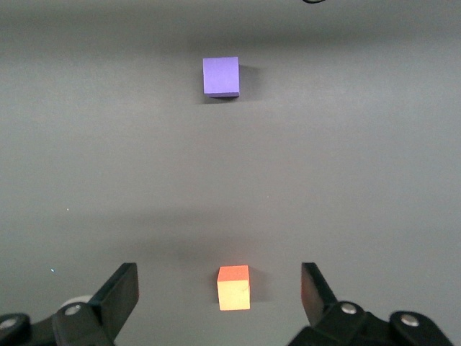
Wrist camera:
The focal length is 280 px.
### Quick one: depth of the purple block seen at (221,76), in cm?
Somewhere near 48.7 cm.

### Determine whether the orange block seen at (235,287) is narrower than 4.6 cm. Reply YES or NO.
NO

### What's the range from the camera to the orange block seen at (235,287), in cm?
Roughly 55.1 cm from the viewpoint.

